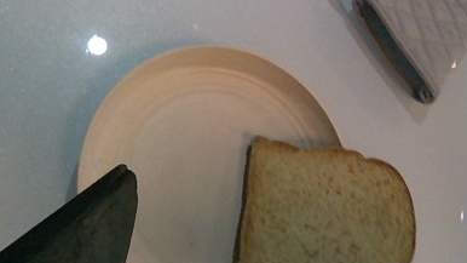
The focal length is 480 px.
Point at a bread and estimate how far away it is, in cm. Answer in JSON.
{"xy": [322, 213], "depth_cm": 36.7}
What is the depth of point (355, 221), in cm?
36.9
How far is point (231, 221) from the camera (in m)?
0.369
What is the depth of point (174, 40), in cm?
42.8
